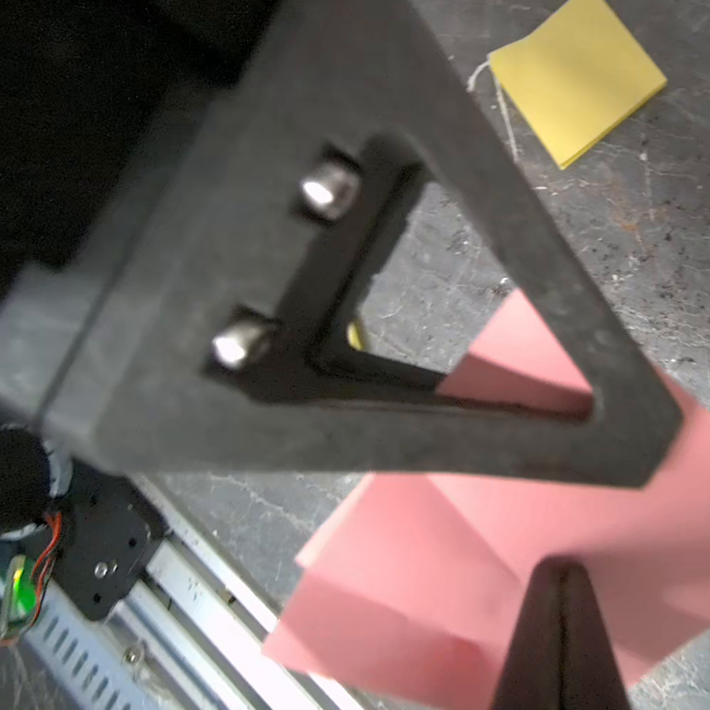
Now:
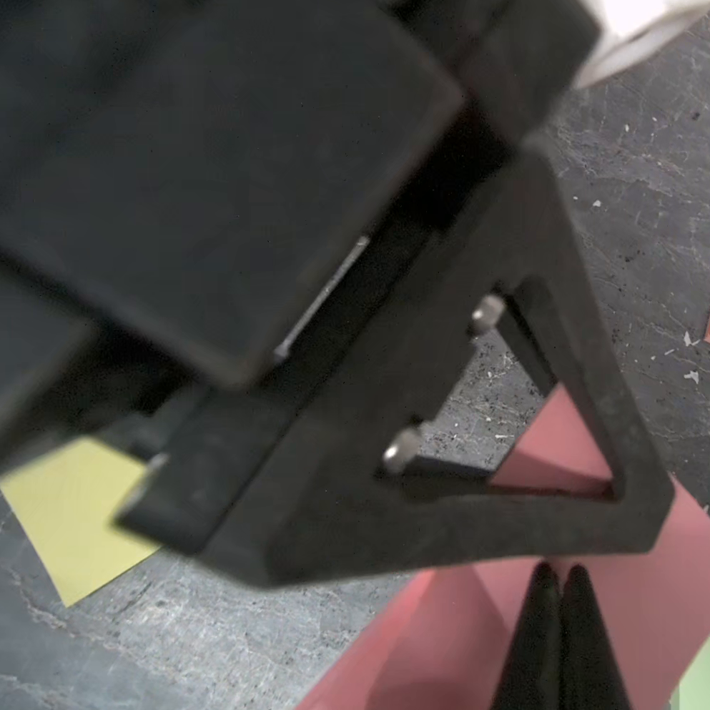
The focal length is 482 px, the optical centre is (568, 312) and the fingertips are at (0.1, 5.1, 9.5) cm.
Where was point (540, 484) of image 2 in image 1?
[495, 395]
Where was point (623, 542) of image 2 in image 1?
[594, 472]
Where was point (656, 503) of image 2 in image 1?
[646, 428]
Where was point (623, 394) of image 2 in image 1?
[582, 289]
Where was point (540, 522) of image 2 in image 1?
[465, 438]
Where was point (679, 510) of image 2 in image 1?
[697, 442]
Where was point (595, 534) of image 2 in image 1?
[550, 459]
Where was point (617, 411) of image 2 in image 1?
[571, 311]
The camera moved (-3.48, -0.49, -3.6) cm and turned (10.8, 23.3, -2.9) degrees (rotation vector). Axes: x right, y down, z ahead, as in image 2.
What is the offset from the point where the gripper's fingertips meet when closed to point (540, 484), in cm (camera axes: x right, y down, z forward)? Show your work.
In image 1: (495, 395)
Lens distortion: small
Corrected for the turn = (495, 395) rotated by (-10.8, -23.3, 2.9) degrees = (247, 507)
Shift in x = 247 - 540 = -293 px
Pixels from centre = 247 - 568 = -321 px
Depth = (focal length · move right - pixels from centre · move ahead) / shift = (482 · (-3.48) - (-321) · (-3.6)) / (-293) = (-1677.36 - 1155.6) / (-293) = -2832.96 / (-293) = 9.7 cm
Right of the camera ≈ -0.6 cm
Down from the camera ≈ 3.2 cm
Offset = (right, down, depth) - fingertips = (-0.6, 3.2, 9.7) - (0.1, 5.1, 9.5) = (-0.7, -1.9, 0.2) cm
Is that point where the fingertips would close? maybe
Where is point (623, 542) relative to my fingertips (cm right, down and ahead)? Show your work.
In image 1: (594, 472)
Lens distortion: small
Corrected for the turn = (594, 472) rotated by (-10.8, -23.3, 2.9) degrees = (370, 594)
Shift in x = 370 - 623 = -253 px
Pixels from centre = 370 - 568 = -198 px
Depth = (focal length · move right - pixels from centre · move ahead) / shift = (482 · (-3.48) - (-198) · (-3.6)) / (-253) = (-1677.36 - 712.8) / (-253) = -2390.16 / (-253) = 9.4 cm
Right of the camera ≈ 1.1 cm
Down from the camera ≈ 4.2 cm
Offset = (right, down, depth) - fingertips = (1.1, 4.2, 9.4) - (0.1, 5.1, 9.5) = (1.0, -0.9, -0.1) cm
Is that point where the fingertips would close? yes
